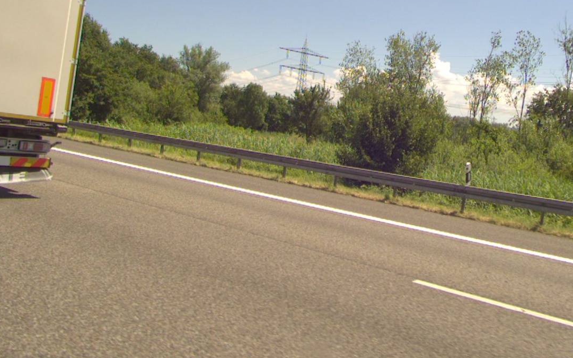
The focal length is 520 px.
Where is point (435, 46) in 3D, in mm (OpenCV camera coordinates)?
(13440, -11468, 45308)

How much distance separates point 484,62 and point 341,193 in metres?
33.4

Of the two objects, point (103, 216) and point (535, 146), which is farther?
point (535, 146)

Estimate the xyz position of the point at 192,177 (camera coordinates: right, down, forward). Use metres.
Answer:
(-2.48, -0.05, 14.64)

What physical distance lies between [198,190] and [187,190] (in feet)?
1.20

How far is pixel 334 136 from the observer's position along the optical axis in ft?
128

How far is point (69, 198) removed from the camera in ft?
29.7

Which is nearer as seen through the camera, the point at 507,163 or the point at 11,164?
the point at 11,164

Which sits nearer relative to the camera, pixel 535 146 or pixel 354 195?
pixel 354 195

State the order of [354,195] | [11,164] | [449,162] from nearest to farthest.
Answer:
[11,164] → [354,195] → [449,162]

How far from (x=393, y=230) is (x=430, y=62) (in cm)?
3909

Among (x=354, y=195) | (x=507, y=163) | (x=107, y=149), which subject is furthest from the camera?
(x=507, y=163)

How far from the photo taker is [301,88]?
186ft

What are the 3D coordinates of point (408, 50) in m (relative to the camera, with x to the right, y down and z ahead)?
(11.17, -11.32, 46.21)

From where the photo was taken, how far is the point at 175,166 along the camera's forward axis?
17531mm

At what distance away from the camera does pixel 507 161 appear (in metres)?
25.2

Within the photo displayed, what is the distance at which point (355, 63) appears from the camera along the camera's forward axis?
145 feet

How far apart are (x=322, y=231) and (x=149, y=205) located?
9.75 feet

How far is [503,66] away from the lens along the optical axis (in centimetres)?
4429

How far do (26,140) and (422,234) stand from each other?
21.2 ft

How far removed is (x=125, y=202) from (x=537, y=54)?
36317 mm

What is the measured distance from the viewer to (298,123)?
55.0m

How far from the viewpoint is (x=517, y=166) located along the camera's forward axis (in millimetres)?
24814
